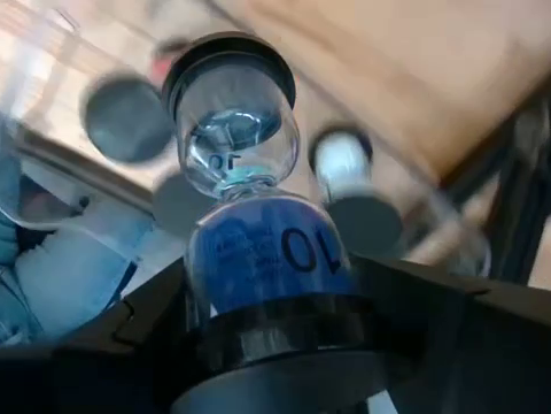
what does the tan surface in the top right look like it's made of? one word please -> wood
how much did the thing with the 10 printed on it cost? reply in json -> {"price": null, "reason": "can't tell the price from a photo"}
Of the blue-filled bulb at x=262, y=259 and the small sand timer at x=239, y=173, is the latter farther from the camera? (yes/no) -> yes
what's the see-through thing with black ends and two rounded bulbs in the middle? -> it's a sand timer, also called an hourglass.
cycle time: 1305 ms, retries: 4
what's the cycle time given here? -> the cycle time is 1305 ms.
